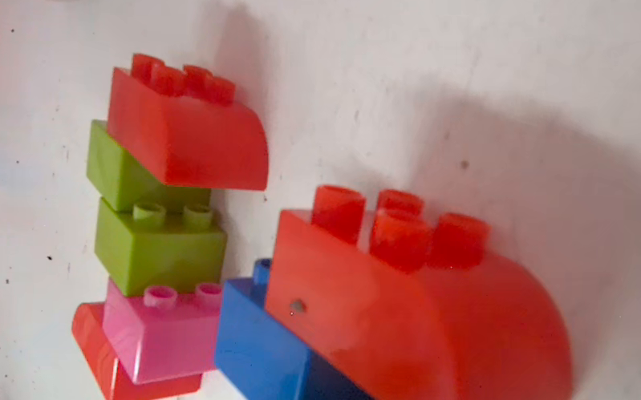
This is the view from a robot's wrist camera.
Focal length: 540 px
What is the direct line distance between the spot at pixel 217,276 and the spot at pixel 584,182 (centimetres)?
13
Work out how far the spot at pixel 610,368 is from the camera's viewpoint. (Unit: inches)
3
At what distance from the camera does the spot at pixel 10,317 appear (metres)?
0.48
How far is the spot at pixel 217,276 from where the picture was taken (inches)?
7
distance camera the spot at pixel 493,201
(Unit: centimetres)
10
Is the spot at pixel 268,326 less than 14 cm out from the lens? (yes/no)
Yes
